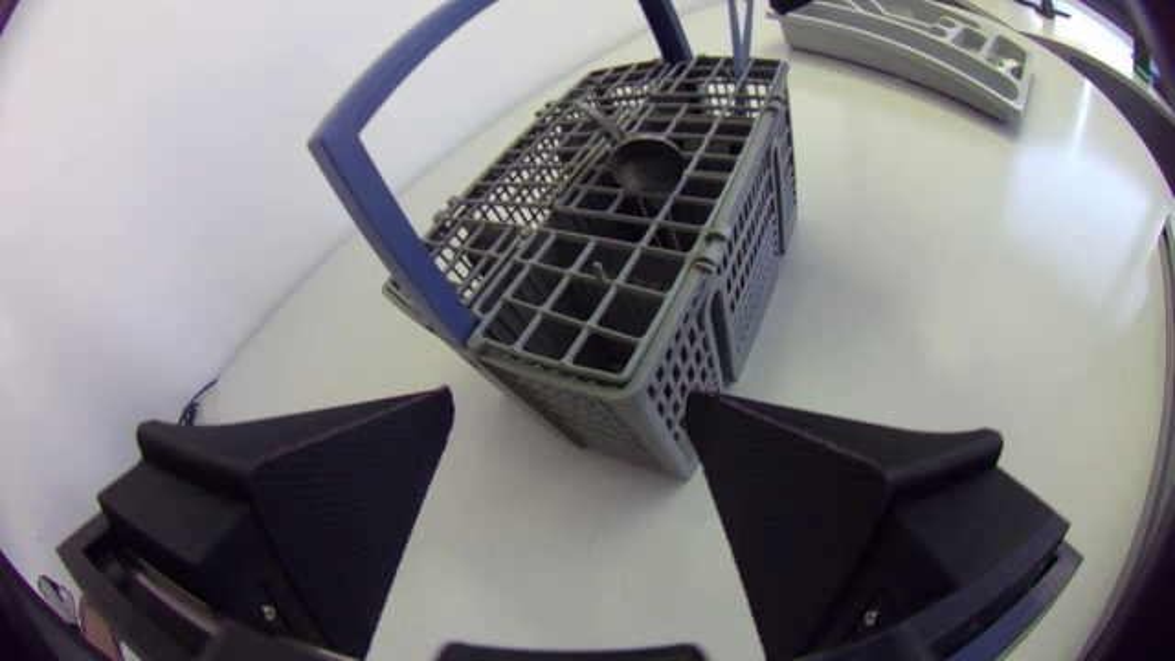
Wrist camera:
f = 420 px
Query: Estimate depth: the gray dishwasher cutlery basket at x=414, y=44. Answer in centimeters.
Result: That's 10.3 centimetres.
